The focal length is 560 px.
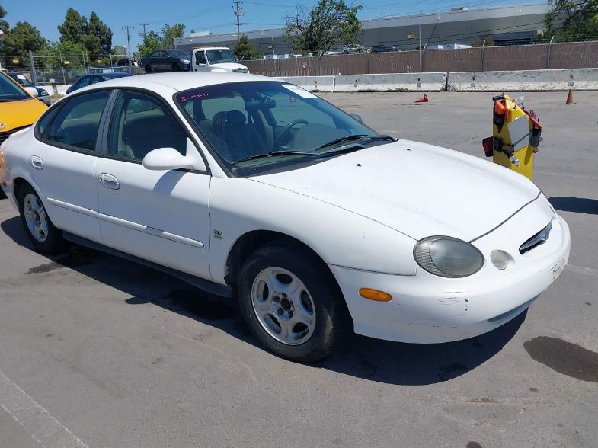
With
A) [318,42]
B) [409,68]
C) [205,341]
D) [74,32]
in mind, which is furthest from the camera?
[74,32]

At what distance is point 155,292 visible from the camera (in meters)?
4.58

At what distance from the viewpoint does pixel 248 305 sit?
11.6 feet

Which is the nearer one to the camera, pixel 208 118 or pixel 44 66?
pixel 208 118

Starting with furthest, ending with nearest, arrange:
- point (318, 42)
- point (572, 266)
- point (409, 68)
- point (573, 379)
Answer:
point (318, 42) → point (409, 68) → point (572, 266) → point (573, 379)

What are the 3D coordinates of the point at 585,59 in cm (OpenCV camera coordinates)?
(1172, -675, 2303)

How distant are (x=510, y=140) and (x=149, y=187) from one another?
167 inches

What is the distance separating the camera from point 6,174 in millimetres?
5569

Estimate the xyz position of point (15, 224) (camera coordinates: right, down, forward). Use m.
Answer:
(-3.37, 0.00, 6.67)

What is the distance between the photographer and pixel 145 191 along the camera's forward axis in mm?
3946

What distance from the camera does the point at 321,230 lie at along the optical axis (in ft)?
10.0

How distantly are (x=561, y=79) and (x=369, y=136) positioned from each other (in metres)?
18.6

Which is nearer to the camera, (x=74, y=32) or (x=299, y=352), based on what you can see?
(x=299, y=352)

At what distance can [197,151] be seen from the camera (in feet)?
12.1

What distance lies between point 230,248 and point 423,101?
17.2 meters

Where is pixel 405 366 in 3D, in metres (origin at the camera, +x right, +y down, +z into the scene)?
(0.64, 0.86, 3.38)

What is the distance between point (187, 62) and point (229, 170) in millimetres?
29288

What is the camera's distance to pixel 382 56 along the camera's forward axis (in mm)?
30901

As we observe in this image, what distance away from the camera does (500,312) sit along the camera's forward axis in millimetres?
2916

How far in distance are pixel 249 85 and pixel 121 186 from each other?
1.27m

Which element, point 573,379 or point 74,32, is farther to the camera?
point 74,32

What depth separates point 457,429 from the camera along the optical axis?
2786 millimetres

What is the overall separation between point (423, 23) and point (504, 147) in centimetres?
6430
